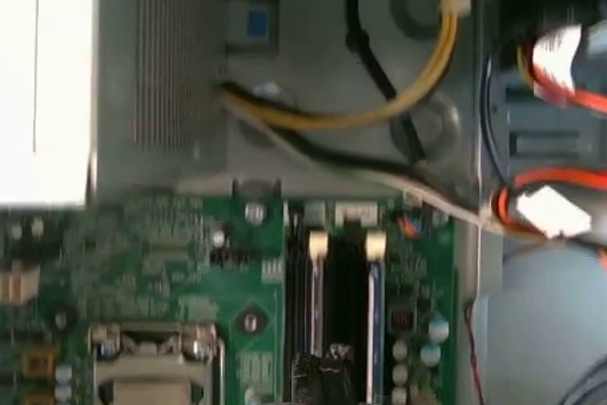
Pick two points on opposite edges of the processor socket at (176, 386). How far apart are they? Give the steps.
Actual span ~ 5.0 cm
Edge pixels: (94, 389), (223, 385)
Span in pixels = sqrt((223 - 94)**2 + (389 - 385)**2) = 129 px
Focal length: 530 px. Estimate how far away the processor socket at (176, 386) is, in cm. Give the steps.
Distance from the camera = focal length * actual span / span in pixels = 530 * 5.0 / 129 = 20.5 cm
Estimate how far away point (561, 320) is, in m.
0.226
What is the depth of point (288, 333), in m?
0.205
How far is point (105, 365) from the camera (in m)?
0.203
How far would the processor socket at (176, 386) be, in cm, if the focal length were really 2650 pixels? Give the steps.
Distance from the camera = focal length * actual span / span in pixels = 2650 * 5.0 / 129 = 102.7 cm
